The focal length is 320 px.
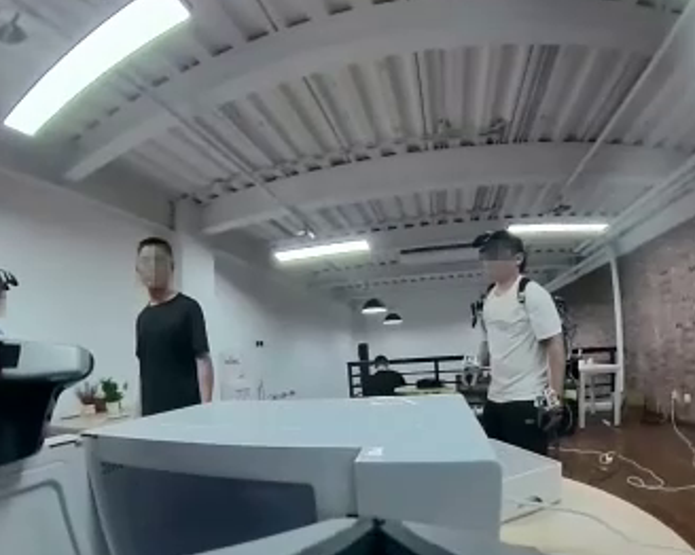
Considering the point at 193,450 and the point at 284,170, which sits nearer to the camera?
the point at 193,450

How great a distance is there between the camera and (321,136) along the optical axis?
2698 millimetres

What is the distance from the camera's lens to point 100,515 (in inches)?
9.64

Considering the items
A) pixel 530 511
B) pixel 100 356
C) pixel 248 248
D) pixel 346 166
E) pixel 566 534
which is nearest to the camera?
pixel 566 534

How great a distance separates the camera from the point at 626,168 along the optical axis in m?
2.357

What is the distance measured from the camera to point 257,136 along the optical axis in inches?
103.64

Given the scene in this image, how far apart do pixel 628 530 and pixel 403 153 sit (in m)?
3.062

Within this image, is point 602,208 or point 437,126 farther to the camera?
point 602,208

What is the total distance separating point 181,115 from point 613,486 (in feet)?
12.052

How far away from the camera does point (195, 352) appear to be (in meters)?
1.467

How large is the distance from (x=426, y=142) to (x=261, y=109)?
1376 mm

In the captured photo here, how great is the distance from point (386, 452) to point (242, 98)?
257.2 centimetres

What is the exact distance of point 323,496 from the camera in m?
0.188

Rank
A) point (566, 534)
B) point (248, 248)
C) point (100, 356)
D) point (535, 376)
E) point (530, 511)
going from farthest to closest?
point (248, 248) → point (100, 356) → point (535, 376) → point (530, 511) → point (566, 534)

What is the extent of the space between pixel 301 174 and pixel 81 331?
2.359 metres

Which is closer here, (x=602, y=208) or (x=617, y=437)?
(x=617, y=437)

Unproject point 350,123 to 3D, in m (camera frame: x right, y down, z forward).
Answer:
(0.012, -1.222, 2.560)

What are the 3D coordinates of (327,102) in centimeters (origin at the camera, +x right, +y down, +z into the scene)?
(-15.8, -128.0, 233.4)

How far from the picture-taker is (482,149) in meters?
2.743

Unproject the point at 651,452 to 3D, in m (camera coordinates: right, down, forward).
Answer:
(2.604, 1.312, 1.735)

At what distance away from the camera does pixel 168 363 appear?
4.652ft

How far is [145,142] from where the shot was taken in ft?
8.005

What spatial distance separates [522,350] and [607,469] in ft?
5.321
